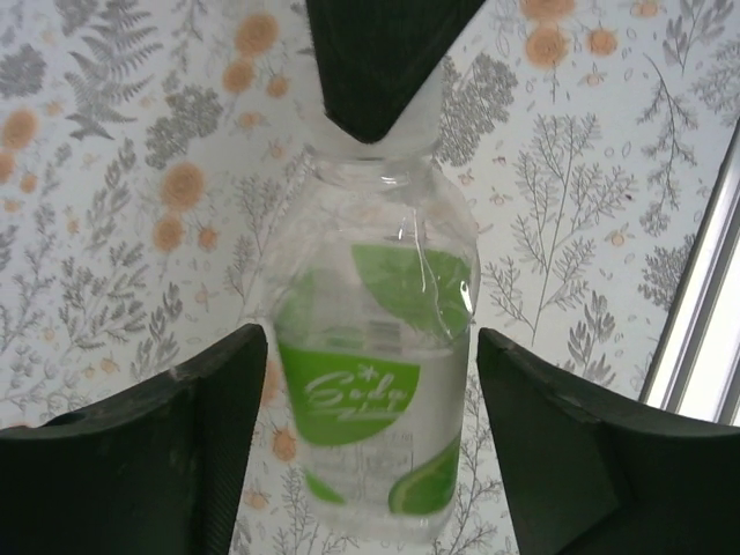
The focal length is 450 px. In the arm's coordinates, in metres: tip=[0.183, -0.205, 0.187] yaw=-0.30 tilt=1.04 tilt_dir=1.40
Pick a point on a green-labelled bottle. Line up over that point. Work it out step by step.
Green-labelled bottle: at (370, 383)
Spot straight below the gripper: (369, 335)
Offset right in the image ≈ 0.006 m
Offset up in the image ≈ -0.014 m
Image right, in the arm's axes = (cos(yaw), sin(yaw)) = (cos(-0.30), sin(-0.30)) = (0.955, -0.296)
Image up, in the arm's axes = (-sin(yaw), cos(yaw)) = (0.296, 0.955)
Move = offset right * image right + offset up * image up = 0.006 * (0.955, -0.296) + (-0.014) * (0.296, 0.955) = (0.002, -0.015) m
New position = tip + move = (0.183, -0.205) + (0.002, -0.015) = (0.185, -0.220) m
Length of the move = sqrt(0.002^2 + (-0.015)^2) = 0.015 m
Lined up to begin with (within 0.02 m)? 0.015 < 0.02, so yes
